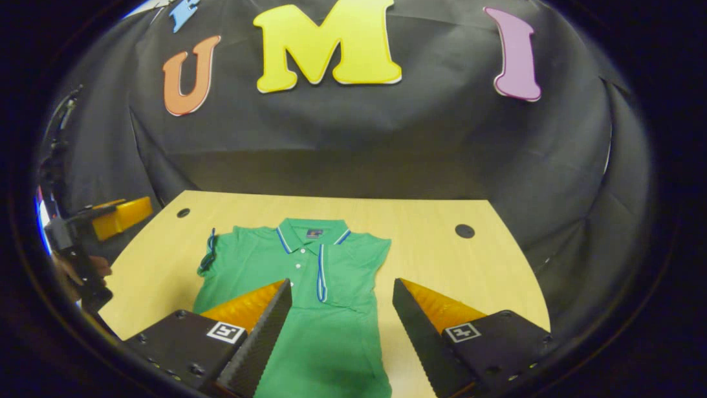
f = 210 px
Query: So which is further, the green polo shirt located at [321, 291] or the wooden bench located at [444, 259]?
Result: the wooden bench
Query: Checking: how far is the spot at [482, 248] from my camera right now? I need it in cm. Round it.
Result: about 41 centimetres
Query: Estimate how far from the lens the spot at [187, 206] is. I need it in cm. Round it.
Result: about 56 centimetres
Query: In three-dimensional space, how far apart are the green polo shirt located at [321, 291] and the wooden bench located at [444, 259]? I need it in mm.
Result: about 262 millimetres
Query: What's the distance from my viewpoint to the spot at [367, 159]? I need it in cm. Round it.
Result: about 51 centimetres
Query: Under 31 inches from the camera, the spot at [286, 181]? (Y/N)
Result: Y
